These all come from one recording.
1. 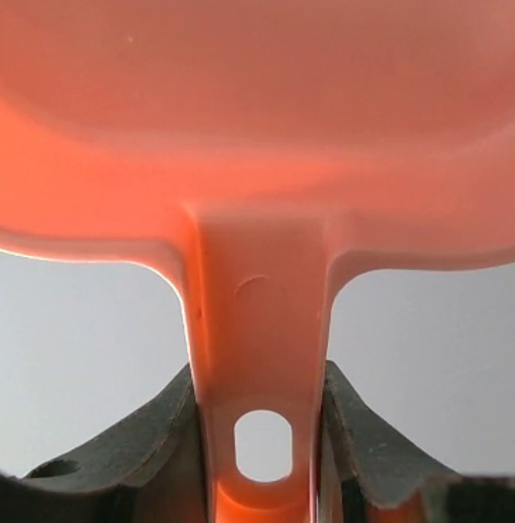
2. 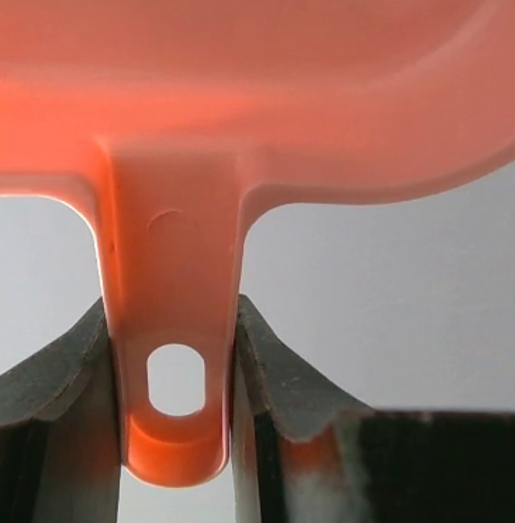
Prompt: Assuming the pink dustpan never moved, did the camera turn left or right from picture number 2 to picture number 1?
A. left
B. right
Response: A

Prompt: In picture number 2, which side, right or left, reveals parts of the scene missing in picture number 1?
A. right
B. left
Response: A

